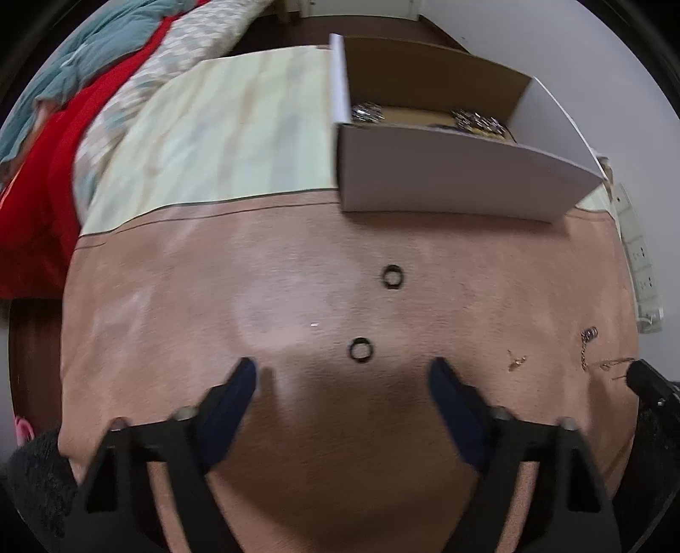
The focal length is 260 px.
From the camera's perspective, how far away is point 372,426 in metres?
0.12

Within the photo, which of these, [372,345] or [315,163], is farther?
[315,163]

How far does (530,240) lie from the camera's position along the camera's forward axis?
0.15 metres

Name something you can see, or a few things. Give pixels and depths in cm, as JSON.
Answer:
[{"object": "pink blanket-covered bed", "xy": [212, 297], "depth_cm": 13.9}, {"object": "open white cardboard box", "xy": [446, 183], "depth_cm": 12.4}]

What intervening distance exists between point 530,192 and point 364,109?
5.69 inches

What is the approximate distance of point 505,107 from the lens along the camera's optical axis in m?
0.17

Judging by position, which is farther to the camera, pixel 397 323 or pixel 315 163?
pixel 315 163

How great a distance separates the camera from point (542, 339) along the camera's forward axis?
13.5cm

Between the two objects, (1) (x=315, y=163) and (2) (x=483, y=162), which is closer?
(2) (x=483, y=162)

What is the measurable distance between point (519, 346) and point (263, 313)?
15.7cm

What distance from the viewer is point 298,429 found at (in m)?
0.12

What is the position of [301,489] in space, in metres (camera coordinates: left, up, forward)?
(0.023, -0.111, 0.112)

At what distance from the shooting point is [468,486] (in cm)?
11.1

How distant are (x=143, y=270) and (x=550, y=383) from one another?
0.29m

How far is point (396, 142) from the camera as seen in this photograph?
0.10 metres

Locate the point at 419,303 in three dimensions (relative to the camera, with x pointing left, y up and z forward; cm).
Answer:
(-4.3, -0.9, 14.1)

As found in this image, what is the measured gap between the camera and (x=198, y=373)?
0.13 m

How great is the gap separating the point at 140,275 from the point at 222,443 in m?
0.14
